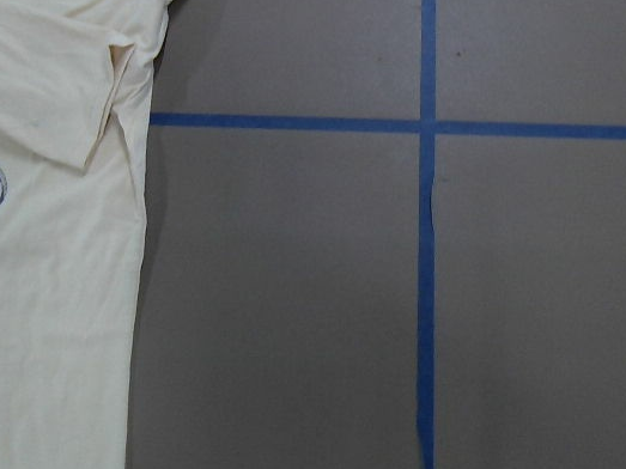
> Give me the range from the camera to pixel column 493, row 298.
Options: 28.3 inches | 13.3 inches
13.3 inches
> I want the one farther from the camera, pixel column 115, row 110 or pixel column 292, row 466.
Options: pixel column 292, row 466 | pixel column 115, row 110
pixel column 115, row 110
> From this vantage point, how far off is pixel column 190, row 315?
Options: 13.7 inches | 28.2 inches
13.7 inches
